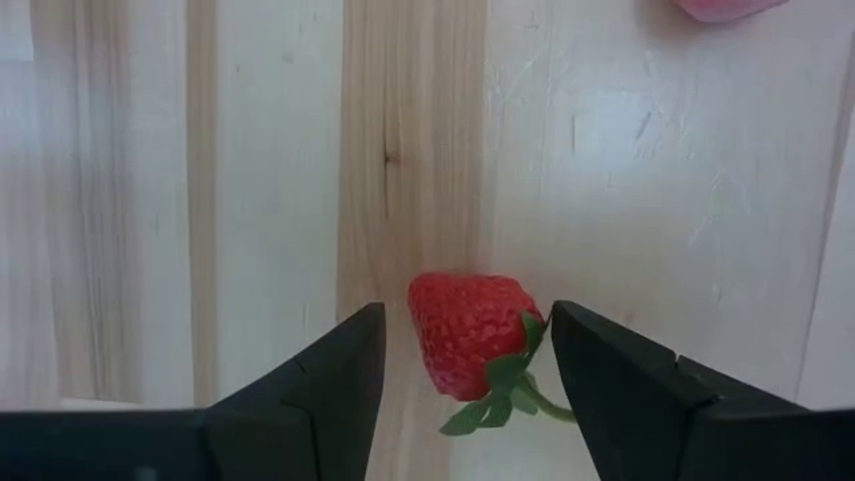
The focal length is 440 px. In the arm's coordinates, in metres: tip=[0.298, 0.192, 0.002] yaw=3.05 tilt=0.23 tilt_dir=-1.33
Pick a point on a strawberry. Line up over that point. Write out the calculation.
Strawberry: pixel (466, 333)
Where the gripper would land: (471, 316)
Gap right in the image ≈ -0.001 m
Gap up in the image ≈ -0.002 m
Image right, in the arm's axes = (cos(yaw), sin(yaw)) = (cos(3.05), sin(3.05)) = (-0.996, 0.091)
Image up, in the arm's axes = (-sin(yaw), cos(yaw)) = (-0.091, -0.996)
Move = gap right · image right + gap up · image up = -0.001 · (-0.996, 0.091) + (-0.002) · (-0.091, -0.996) = (0.001, 0.002) m
Goal = tip + move = (0.298, 0.192) + (0.001, 0.002) = (0.299, 0.194) m
Distance to move = √(0.001² + 0.002²) = 0.002 m
Lined up before the move (within 0.02 m)? 0.002 < 0.02, so yes
